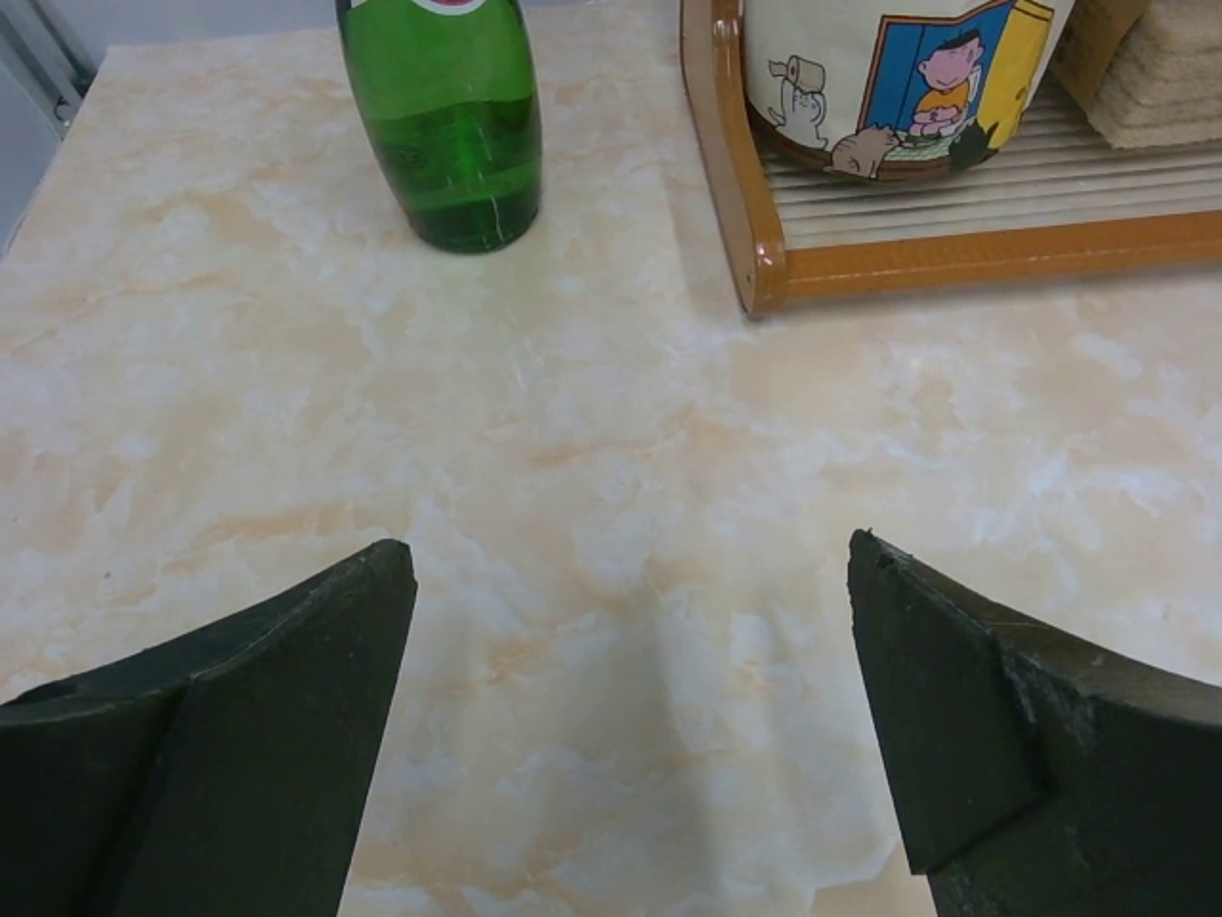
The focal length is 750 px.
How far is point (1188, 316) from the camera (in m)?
0.286
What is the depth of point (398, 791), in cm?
20.8
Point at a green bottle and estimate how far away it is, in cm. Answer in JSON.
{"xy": [440, 67], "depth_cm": 24.8}
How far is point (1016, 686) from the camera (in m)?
0.082
